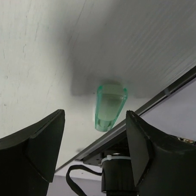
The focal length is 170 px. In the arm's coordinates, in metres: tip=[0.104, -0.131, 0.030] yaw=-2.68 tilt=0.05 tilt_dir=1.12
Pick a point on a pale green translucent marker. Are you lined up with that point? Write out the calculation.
Pale green translucent marker: pixel (110, 106)
Where the gripper would land: (95, 99)
Gap right in the image ~ 0.014 m
Gap up in the image ~ -0.006 m
Image right, in the arm's axes = (cos(yaw), sin(yaw)) = (cos(-2.68), sin(-2.68)) = (-0.895, -0.445)
Image up, in the arm's axes = (-sin(yaw), cos(yaw)) = (0.445, -0.895)
Move = gap right * image right + gap up * image up = 0.014 * (-0.895, -0.445) + (-0.006) * (0.445, -0.895) = (-0.015, -0.001) m
Goal = tip + move = (0.104, -0.131) + (-0.015, -0.001) = (0.089, -0.132) m
Distance to move = sqrt((-0.015)**2 + (-0.001)**2) = 0.015 m
Lined up (within 0.02 m)? 0.015 < 0.02, so yes
